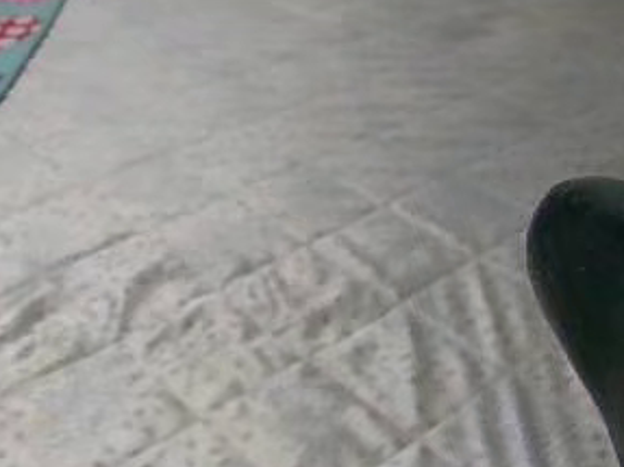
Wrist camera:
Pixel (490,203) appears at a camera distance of 856 mm.
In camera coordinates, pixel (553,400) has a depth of 656 mm.
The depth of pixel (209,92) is 991 mm.
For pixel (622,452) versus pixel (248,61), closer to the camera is pixel (622,452).
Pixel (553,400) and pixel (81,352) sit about 339 mm from each other.
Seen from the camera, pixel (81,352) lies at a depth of 647 mm.
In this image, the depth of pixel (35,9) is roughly 1130 mm.
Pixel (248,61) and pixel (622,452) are 1003 mm apart.
